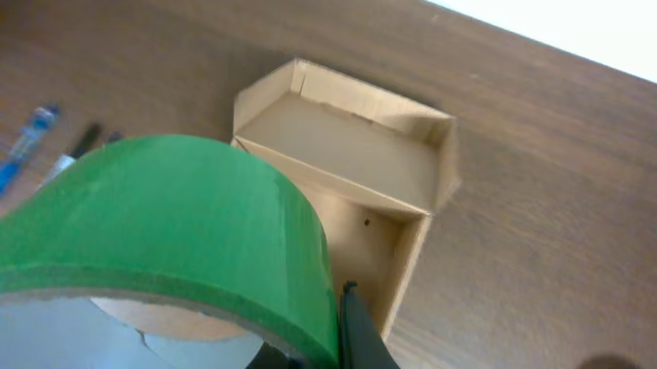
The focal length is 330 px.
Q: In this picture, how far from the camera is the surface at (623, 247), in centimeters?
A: Around 37.2 centimeters.
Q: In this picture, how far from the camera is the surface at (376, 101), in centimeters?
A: Around 39.0 centimeters.
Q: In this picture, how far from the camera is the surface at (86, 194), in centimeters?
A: Around 6.3 centimeters.
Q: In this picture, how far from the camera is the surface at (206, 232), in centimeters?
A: Around 6.0 centimeters.
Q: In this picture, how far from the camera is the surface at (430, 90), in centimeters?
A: Around 41.5 centimeters.
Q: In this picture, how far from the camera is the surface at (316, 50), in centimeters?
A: Around 43.2 centimeters.
